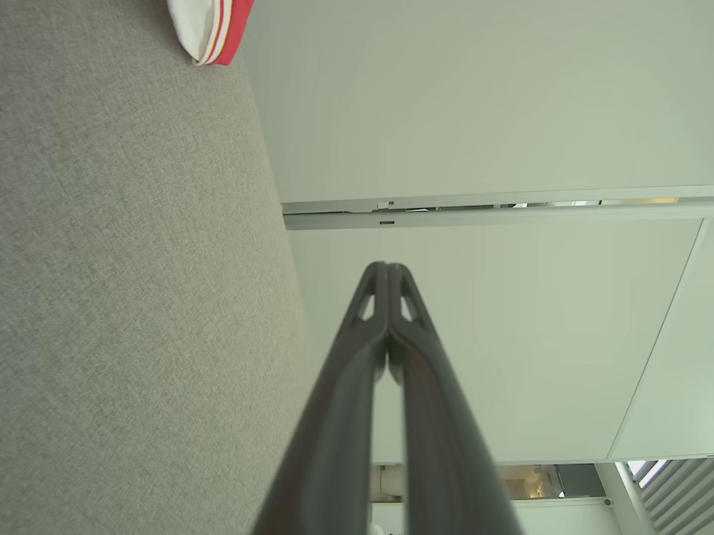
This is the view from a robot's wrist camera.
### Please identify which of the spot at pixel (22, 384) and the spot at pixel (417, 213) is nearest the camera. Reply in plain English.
Looks like the spot at pixel (22, 384).

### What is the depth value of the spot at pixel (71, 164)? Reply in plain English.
The depth is 16.5 cm.

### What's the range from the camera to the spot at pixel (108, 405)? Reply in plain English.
It's roughly 18.9 cm from the lens.

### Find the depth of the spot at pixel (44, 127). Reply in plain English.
It's roughly 15.2 cm from the lens.

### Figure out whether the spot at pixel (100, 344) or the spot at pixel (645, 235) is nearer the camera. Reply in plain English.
The spot at pixel (100, 344) is nearer the lens.

